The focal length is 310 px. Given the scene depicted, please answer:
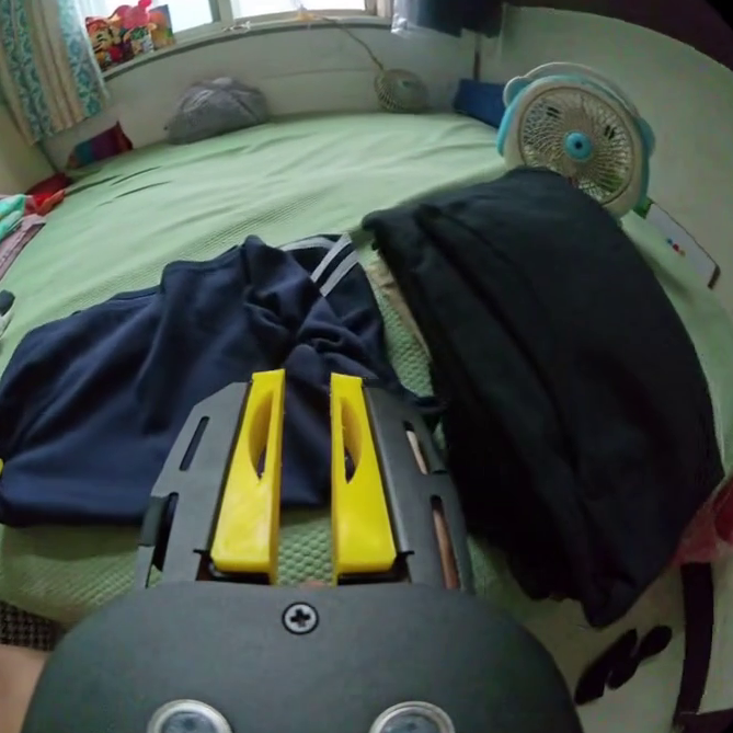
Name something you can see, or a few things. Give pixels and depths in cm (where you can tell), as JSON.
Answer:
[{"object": "black garment", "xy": [550, 357], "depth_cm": 16.4}, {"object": "dark blue t-shirt", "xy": [145, 390]}]

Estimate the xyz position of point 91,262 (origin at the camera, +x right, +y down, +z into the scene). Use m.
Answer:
(-0.458, -0.190, 0.367)

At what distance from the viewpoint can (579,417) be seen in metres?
0.143

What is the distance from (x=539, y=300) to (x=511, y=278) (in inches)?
0.97

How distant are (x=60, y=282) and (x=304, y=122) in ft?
3.268

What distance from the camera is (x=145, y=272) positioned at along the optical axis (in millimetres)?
345

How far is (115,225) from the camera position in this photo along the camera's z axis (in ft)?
1.484

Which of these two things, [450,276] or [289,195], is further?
[289,195]

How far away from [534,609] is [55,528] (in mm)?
422

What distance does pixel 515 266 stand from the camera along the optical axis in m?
0.195

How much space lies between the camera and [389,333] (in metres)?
0.288

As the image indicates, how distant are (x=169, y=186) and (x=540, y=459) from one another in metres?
0.839

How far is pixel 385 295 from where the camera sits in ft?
1.021

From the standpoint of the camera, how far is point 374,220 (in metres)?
0.262

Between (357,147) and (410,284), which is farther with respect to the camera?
(357,147)

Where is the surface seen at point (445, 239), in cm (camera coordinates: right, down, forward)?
(6.3, -9.7, 22.5)

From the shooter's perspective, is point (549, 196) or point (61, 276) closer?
point (549, 196)

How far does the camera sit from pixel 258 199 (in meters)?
0.461
